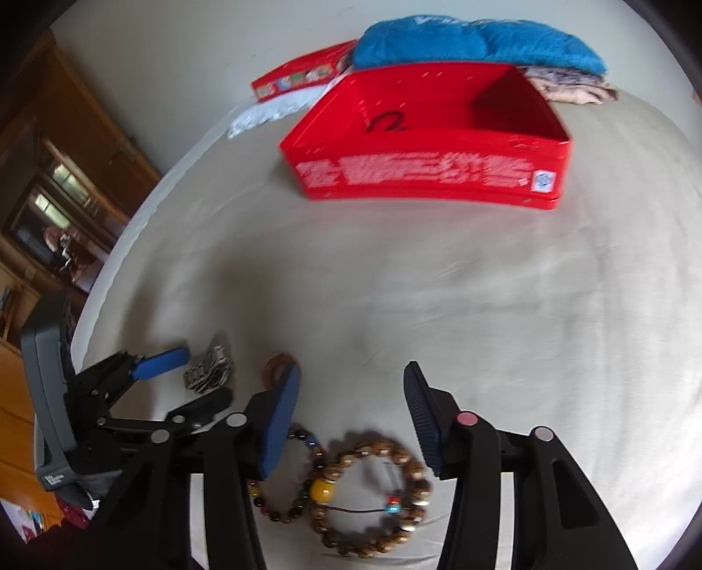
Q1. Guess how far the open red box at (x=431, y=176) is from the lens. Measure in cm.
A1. 19.0

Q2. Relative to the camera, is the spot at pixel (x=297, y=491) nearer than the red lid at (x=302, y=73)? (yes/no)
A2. Yes

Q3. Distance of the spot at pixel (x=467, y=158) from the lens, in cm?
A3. 16.4

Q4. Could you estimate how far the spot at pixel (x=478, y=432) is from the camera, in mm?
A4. 67

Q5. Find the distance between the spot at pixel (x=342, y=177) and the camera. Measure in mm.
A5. 221

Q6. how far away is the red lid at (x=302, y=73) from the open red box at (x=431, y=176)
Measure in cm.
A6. 47.8

